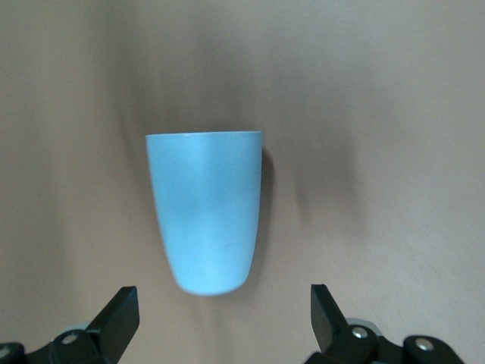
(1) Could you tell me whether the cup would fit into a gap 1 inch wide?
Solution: No
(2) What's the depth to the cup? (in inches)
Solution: Roughly 6.1 inches
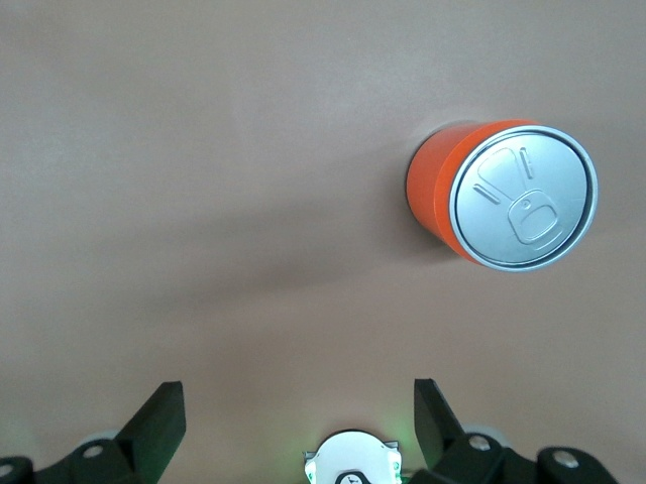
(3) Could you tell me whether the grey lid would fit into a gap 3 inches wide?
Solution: No
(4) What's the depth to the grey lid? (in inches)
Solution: Roughly 16.7 inches
